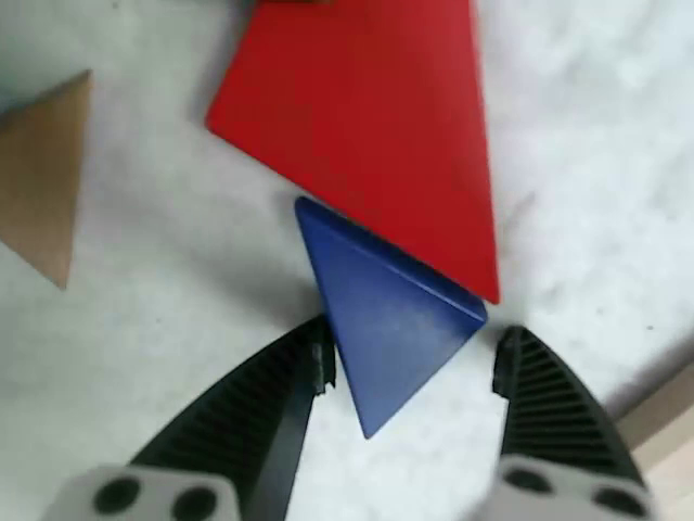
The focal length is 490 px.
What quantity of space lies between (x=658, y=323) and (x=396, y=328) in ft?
0.21

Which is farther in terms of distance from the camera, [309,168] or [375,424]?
[375,424]

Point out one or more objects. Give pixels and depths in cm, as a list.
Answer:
- big red triangle (370, 121): 10.2 cm
- small blue triangle (392, 315): 12.3 cm

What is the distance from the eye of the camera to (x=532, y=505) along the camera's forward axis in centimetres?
7.0

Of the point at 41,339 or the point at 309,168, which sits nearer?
the point at 309,168

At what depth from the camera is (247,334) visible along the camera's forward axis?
5.15 inches

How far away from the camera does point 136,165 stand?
0.11 metres

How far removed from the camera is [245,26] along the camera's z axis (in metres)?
0.10

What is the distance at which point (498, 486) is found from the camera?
0.07 m

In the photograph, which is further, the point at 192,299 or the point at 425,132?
the point at 192,299

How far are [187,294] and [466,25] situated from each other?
8.8 cm

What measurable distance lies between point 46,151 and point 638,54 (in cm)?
12.5

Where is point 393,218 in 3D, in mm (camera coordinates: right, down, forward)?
(12, -8, 111)

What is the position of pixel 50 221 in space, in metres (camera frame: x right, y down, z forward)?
(-0.071, -0.008, 0.120)

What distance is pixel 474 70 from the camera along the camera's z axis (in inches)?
3.76

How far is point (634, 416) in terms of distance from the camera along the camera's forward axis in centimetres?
13.8

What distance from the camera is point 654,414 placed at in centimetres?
13.4

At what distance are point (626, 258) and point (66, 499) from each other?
11.9 cm
